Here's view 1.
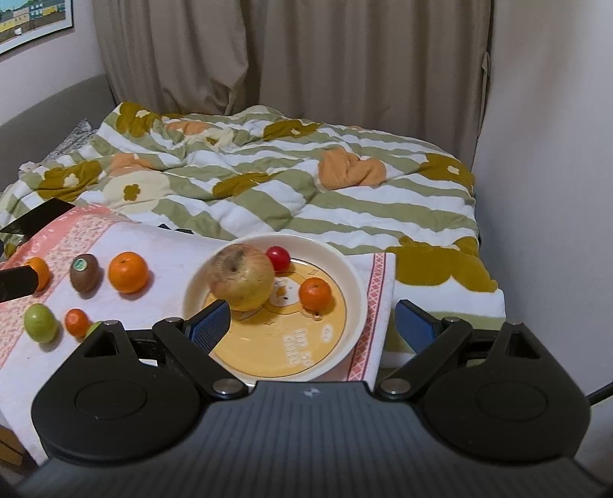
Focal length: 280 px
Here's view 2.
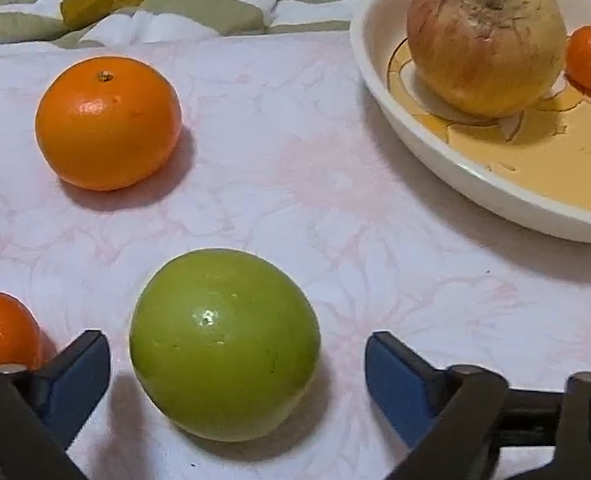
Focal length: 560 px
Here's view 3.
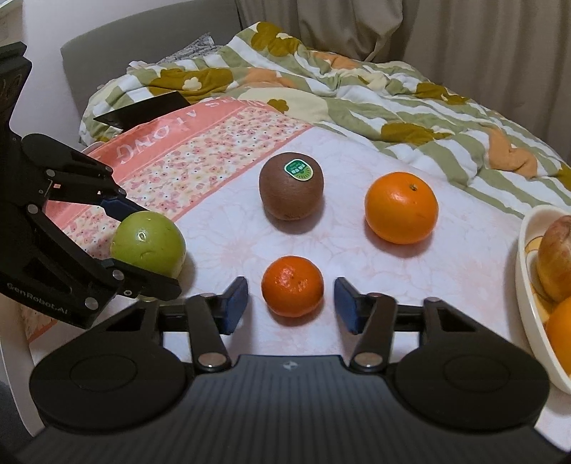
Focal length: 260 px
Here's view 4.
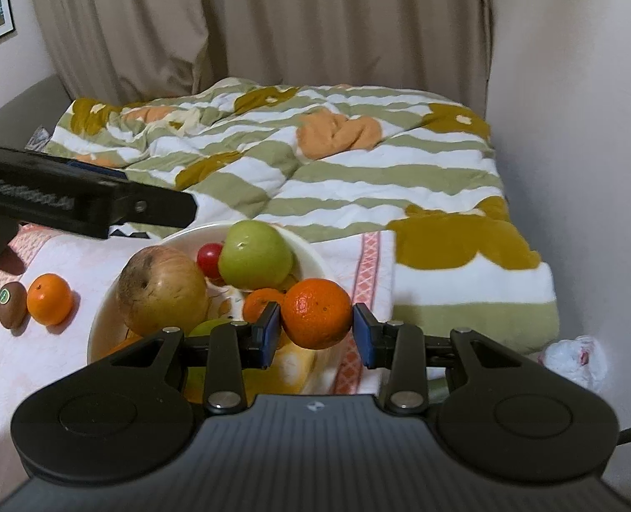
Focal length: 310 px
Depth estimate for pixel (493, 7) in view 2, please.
Roughly 0.210 m from the viewpoint.
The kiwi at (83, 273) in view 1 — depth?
0.306 m or so.
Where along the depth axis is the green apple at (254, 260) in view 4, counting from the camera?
That's 0.215 m.
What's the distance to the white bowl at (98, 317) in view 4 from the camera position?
0.207 m from the camera.
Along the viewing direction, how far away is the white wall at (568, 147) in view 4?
Roughly 0.482 m.
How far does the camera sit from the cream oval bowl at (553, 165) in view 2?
Close to 0.235 m.
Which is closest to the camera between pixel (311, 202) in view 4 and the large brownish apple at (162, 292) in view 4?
The large brownish apple at (162, 292) in view 4, I think.
